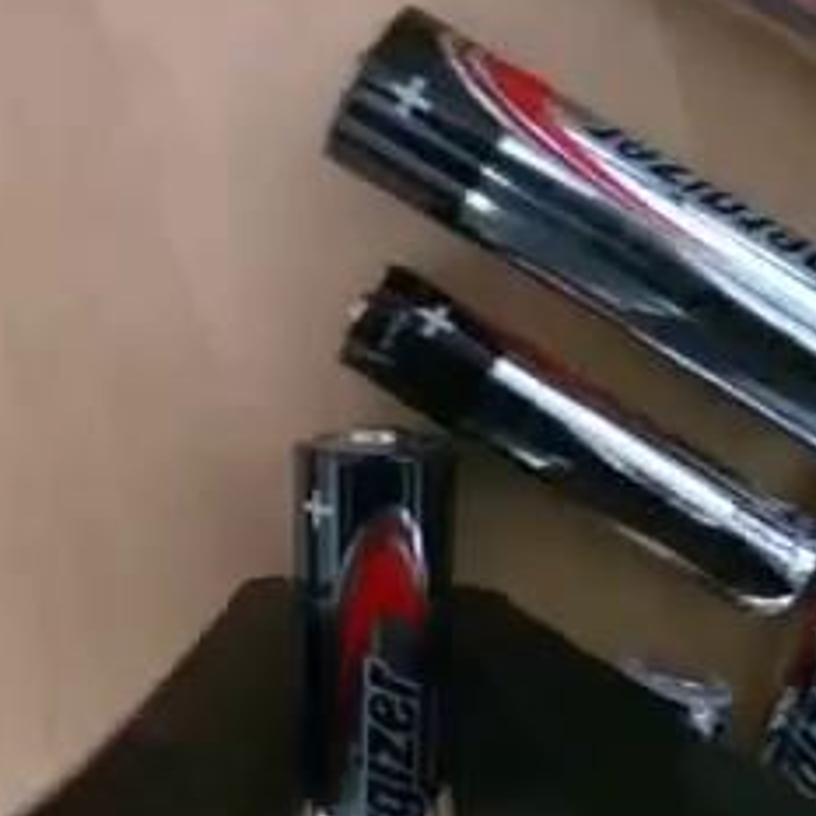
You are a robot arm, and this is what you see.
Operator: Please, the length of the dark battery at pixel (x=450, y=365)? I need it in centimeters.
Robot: about 3.9 cm
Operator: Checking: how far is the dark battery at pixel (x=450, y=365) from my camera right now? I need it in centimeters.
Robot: about 8.2 cm
